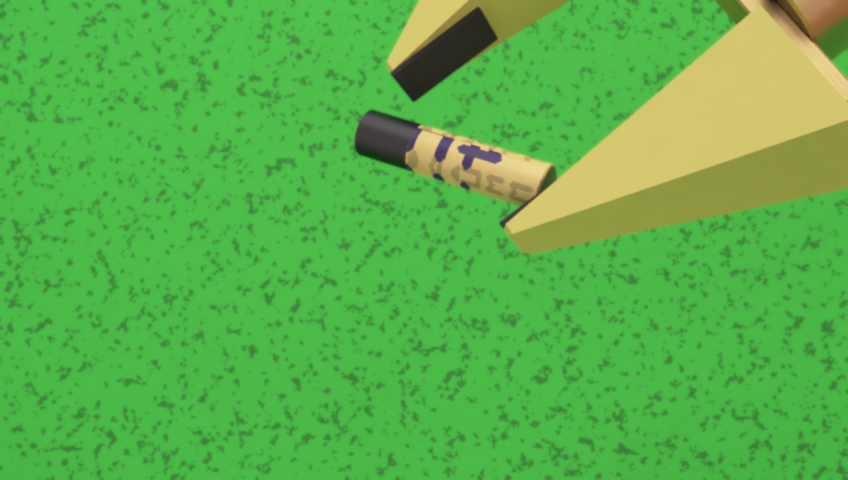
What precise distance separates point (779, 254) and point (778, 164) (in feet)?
0.779

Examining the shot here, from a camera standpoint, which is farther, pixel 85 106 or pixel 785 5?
pixel 85 106

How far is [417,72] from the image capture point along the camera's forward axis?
30.8cm

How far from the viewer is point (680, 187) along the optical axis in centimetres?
27.7

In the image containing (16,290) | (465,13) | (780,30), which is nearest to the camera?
(780,30)

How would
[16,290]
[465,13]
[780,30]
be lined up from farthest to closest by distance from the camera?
1. [16,290]
2. [465,13]
3. [780,30]

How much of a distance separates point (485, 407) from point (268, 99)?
136 millimetres

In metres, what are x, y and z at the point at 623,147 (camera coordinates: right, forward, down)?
(0.039, 0.278, -0.018)

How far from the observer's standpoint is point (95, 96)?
51.1 cm

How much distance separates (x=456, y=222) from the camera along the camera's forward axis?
50.5cm

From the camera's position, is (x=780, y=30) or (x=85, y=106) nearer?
(x=780, y=30)

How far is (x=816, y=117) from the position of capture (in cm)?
26.2

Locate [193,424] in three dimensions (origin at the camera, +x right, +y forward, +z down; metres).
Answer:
(-0.081, 0.496, 0.065)

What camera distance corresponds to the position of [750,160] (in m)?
0.270

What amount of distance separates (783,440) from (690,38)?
148 mm

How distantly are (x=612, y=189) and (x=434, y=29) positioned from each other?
0.180 ft

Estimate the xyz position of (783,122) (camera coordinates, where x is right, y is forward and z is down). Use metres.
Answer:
(0.068, 0.264, -0.022)

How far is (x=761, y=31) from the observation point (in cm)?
26.9

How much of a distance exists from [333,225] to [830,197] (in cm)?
17.9

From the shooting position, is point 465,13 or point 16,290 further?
point 16,290

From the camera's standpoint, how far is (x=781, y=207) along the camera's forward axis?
1.661 ft

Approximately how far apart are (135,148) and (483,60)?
0.427 ft

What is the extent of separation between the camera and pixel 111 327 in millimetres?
501
